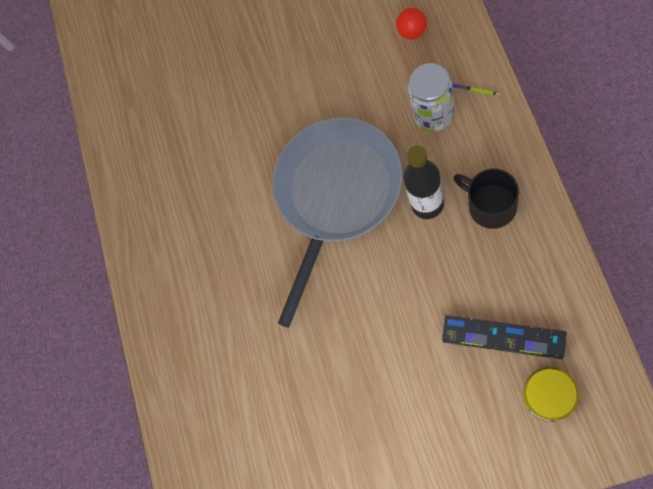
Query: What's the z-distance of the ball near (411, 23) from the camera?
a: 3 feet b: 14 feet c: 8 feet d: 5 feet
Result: d: 5 feet
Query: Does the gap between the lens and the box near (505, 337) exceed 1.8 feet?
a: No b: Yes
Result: b: Yes
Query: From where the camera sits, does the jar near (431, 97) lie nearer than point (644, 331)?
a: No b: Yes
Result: b: Yes
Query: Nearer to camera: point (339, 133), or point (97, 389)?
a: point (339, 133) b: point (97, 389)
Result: a: point (339, 133)
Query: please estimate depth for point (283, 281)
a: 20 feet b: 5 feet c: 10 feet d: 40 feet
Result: b: 5 feet
